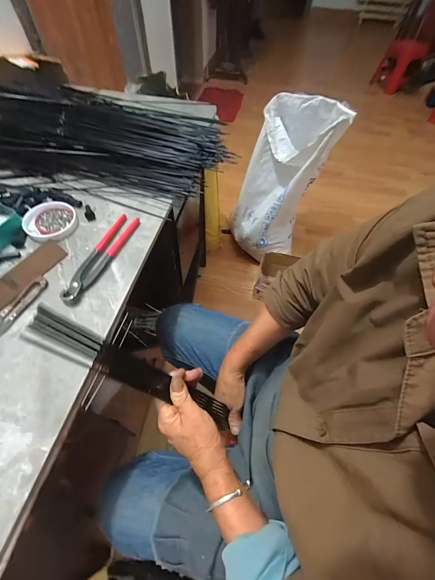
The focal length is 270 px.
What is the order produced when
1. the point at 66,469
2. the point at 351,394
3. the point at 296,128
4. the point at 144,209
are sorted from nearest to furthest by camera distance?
the point at 351,394 → the point at 144,209 → the point at 66,469 → the point at 296,128

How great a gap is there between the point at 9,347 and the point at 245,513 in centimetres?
36.9

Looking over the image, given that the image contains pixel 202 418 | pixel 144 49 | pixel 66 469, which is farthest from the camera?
pixel 144 49

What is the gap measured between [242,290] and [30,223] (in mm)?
1037

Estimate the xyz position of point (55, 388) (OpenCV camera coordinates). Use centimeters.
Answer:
(-21.2, 12.9, 35.3)

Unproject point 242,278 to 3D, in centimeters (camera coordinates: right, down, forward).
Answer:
(13.3, -6.3, 144.1)

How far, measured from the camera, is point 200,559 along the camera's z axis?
0.38 m

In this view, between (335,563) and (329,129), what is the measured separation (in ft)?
3.70

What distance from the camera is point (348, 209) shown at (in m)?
1.96

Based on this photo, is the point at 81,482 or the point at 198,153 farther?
the point at 81,482

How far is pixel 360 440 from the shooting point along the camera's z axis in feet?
0.71

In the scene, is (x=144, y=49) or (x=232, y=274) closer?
(x=232, y=274)

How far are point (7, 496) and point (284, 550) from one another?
29.2 centimetres

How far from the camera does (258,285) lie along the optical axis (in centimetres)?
129.1

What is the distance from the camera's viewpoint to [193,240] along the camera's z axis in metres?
1.45

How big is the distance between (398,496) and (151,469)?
416mm

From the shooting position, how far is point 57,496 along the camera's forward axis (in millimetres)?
773

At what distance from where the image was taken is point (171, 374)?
0.36 meters

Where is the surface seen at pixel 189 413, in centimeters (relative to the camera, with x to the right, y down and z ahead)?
(-3.5, 15.7, 34.2)

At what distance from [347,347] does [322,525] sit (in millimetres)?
142

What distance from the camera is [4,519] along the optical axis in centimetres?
27.5

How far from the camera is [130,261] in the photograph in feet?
1.52
